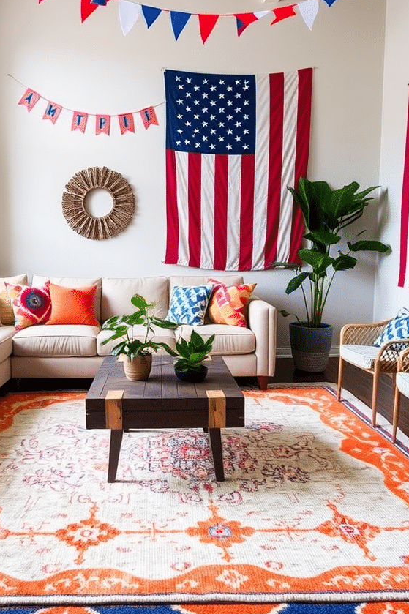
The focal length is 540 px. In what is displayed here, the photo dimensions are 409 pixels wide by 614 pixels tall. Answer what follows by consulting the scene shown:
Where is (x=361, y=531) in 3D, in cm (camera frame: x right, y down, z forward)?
(61, 88, 224)

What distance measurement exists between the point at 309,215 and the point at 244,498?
2977 millimetres

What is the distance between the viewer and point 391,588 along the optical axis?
6.22ft

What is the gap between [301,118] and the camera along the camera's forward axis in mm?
5026

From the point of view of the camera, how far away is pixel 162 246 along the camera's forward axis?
5101mm

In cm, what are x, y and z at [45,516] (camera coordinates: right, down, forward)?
(-67, 88, 225)

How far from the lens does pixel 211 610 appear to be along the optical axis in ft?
5.69

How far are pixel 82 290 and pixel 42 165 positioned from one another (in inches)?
54.2

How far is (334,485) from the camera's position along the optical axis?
8.61ft

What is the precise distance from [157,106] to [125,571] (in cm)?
409

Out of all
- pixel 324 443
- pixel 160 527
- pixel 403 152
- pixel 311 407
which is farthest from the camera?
pixel 403 152

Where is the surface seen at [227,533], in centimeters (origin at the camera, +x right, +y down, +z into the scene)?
(8, 89, 217)

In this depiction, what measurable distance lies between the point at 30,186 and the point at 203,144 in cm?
167

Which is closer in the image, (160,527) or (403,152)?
(160,527)

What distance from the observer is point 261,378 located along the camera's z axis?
4.18 meters

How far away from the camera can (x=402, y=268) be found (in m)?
4.64

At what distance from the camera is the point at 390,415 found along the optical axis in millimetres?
3637

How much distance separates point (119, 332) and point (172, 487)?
0.78m

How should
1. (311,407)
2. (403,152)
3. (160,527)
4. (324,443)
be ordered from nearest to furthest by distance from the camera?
(160,527)
(324,443)
(311,407)
(403,152)

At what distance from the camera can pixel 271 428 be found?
3.32 meters

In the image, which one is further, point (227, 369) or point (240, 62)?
point (240, 62)

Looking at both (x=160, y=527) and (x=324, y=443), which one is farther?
(x=324, y=443)

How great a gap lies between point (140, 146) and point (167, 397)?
121 inches
